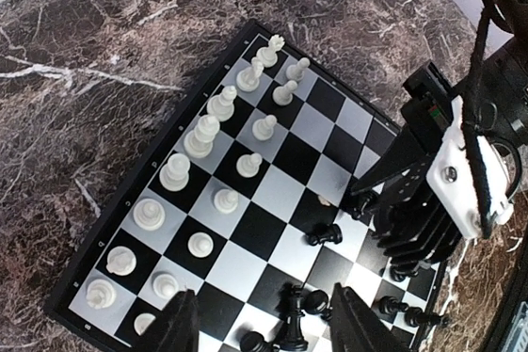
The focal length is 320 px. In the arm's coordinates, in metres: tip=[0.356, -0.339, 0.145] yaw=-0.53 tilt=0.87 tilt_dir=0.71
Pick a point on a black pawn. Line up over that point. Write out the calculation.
Black pawn: at (331, 234)
Spot straight below the gripper: (202, 281)
Gap right in the image ≈ 0.088 m
Gap up in the image ≈ 0.031 m
Image right, in the arm's axes = (cos(yaw), sin(yaw)) = (cos(-0.53), sin(-0.53)) = (0.863, -0.506)
Image up, in the arm's axes = (-sin(yaw), cos(yaw)) = (0.506, 0.863)
Move = gap right * image right + gap up * image up = 0.088 * (0.863, -0.506) + 0.031 * (0.506, 0.863) = (0.092, -0.018) m
Goal = tip + move = (0.356, -0.339) + (0.092, -0.018) = (0.448, -0.357) m
Length of the move = sqrt(0.092^2 + (-0.018)^2) = 0.094 m
Lined up already (within 0.02 m)? 0.094 >= 0.02, so no
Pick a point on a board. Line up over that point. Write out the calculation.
Board: at (331, 136)
Spot straight below the gripper: (202, 281)
Gap right in the image ≈ 0.101 m
Gap up in the image ≈ 0.112 m
Image right, in the arm's axes = (cos(yaw), sin(yaw)) = (cos(-0.53), sin(-0.53)) = (0.863, -0.506)
Image up, in the arm's axes = (-sin(yaw), cos(yaw)) = (0.506, 0.863)
Move = gap right * image right + gap up * image up = 0.101 * (0.863, -0.506) + 0.112 * (0.506, 0.863) = (0.144, 0.046) m
Goal = tip + move = (0.356, -0.339) + (0.144, 0.046) = (0.500, -0.293) m
Length of the move = sqrt(0.144^2 + 0.046^2) = 0.151 m
Lined up already (within 0.02 m)? 0.151 >= 0.02, so no
